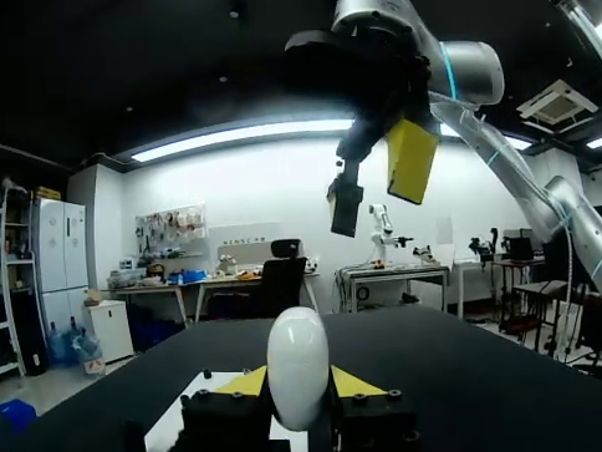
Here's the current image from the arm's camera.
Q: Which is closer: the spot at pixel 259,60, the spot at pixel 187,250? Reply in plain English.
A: Of the two, the spot at pixel 259,60 and the spot at pixel 187,250, the one nearest the camera is the spot at pixel 259,60.
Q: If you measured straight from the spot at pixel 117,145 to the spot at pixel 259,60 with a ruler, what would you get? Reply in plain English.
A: The estimated distance from the spot at pixel 259,60 to the spot at pixel 117,145 is 2.34 m.
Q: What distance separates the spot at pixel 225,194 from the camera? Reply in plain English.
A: Along the camera's viewing axis, the spot at pixel 225,194 is 3.31 m out.
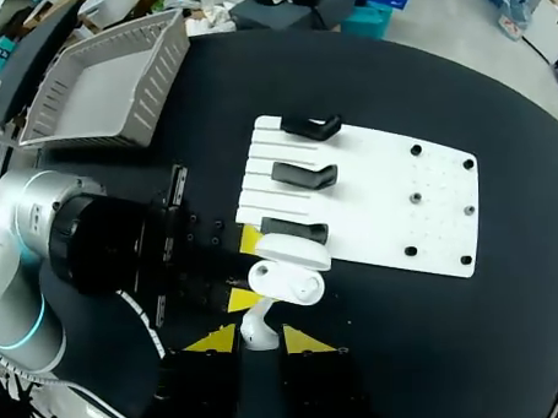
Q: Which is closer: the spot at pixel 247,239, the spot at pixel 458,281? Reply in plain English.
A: Of the two, the spot at pixel 247,239 and the spot at pixel 458,281, the one nearest the camera is the spot at pixel 247,239.
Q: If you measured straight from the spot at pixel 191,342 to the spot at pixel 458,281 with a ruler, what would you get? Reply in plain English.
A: The estimated distance from the spot at pixel 458,281 to the spot at pixel 191,342 is 0.34 m.
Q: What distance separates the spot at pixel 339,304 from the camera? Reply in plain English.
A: Along the camera's viewing axis, the spot at pixel 339,304 is 0.27 m out.
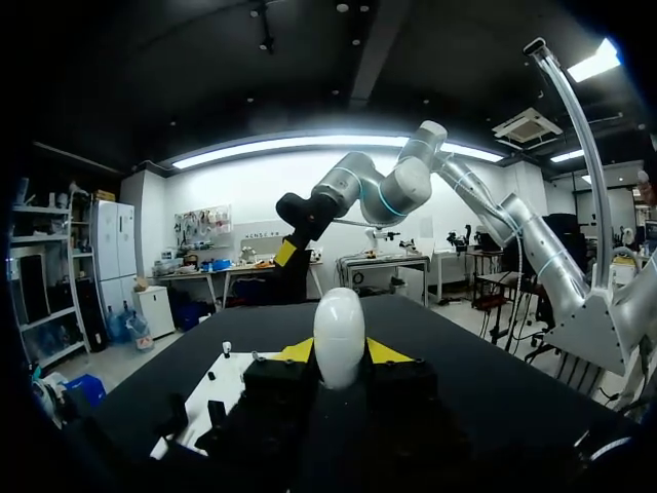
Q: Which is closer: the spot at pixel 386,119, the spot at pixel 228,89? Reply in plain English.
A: Of the two, the spot at pixel 386,119 and the spot at pixel 228,89, the one nearest the camera is the spot at pixel 228,89.
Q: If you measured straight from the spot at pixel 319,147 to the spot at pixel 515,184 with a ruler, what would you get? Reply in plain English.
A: The estimated distance from the spot at pixel 515,184 to the spot at pixel 319,147 is 4.07 m.
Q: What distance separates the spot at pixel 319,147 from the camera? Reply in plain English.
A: Along the camera's viewing axis, the spot at pixel 319,147 is 3.13 m out.
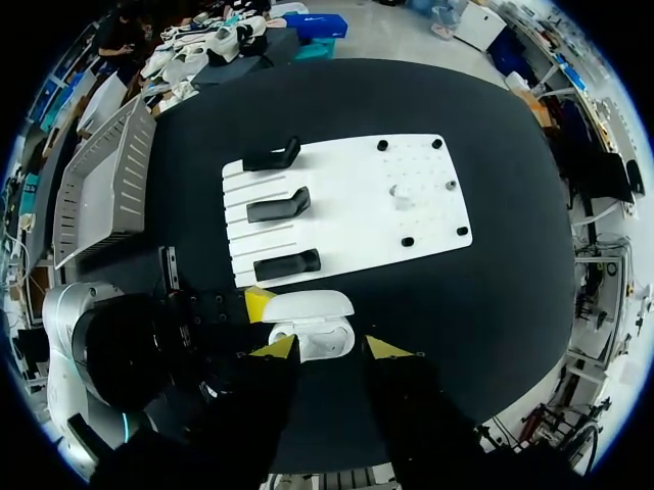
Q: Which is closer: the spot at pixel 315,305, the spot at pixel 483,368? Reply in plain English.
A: Of the two, the spot at pixel 315,305 and the spot at pixel 483,368, the one nearest the camera is the spot at pixel 315,305.
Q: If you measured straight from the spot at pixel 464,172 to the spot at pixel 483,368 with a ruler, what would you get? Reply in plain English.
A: The estimated distance from the spot at pixel 483,368 to the spot at pixel 464,172 is 0.31 m.
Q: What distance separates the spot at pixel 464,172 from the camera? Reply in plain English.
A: Along the camera's viewing axis, the spot at pixel 464,172 is 0.25 m out.
